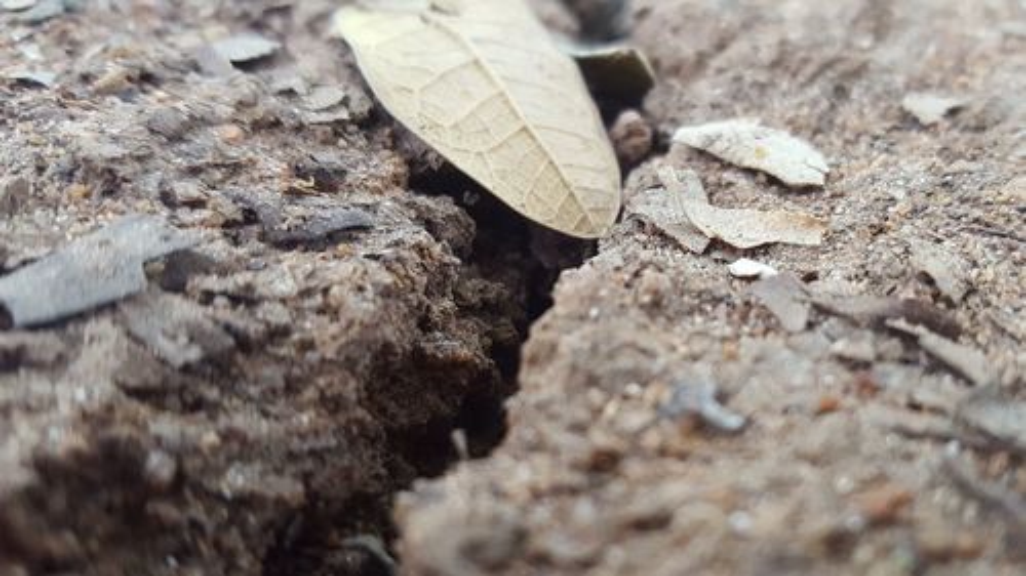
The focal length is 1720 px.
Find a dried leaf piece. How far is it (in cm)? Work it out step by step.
Location: (760, 150)
Edge pixels: (678, 130), (827, 171)
Span in pixels = sqrt((827 - 678)^2 + (171 - 130)^2) = 155 px
True span ≈ 1.4 cm
Distance = focal length * true span / span in pixels = 1720 * 1.4 / 155 = 15.5 cm
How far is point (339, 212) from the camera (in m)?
0.141
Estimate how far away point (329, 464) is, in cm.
12.8
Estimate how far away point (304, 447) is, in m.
0.127
